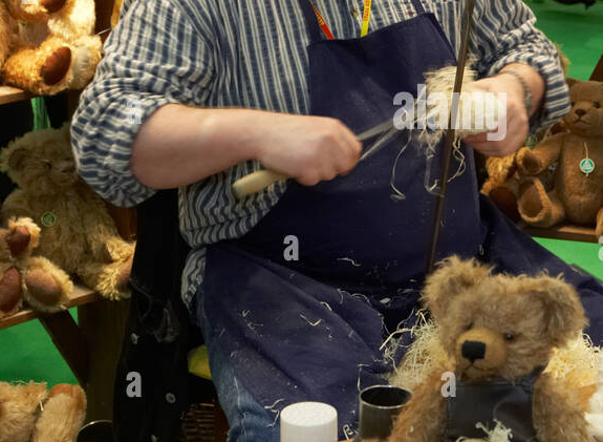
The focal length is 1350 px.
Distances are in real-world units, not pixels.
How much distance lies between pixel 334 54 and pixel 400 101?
0.13m

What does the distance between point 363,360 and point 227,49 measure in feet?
1.78

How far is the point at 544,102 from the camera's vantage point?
2.35 metres

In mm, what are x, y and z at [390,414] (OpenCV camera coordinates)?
(98, 212, 1495)

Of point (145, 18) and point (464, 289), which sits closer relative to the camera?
point (464, 289)

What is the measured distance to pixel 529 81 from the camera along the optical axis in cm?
229

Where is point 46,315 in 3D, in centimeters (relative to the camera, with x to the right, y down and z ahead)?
(-54, 20, 297)

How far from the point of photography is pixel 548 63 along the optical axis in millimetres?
2351

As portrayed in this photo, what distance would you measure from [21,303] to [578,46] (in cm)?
382

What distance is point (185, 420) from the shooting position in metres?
2.78

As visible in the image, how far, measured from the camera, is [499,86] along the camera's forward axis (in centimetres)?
219

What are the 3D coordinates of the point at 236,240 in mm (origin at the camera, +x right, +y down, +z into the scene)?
(-104, 32, 2220)

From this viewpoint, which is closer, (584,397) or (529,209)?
(584,397)

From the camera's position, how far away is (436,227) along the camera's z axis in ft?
6.63

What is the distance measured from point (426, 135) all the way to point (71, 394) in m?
0.67

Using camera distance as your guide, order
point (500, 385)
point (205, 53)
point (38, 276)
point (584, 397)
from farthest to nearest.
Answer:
point (38, 276), point (205, 53), point (584, 397), point (500, 385)

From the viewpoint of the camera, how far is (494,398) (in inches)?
55.8

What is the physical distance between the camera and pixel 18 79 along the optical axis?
2890 millimetres

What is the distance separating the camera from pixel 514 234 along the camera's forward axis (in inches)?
93.3

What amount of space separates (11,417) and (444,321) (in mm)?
860

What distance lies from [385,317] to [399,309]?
3 centimetres

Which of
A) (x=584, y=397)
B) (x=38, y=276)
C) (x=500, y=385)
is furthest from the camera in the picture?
(x=38, y=276)

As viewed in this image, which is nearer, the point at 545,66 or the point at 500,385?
the point at 500,385
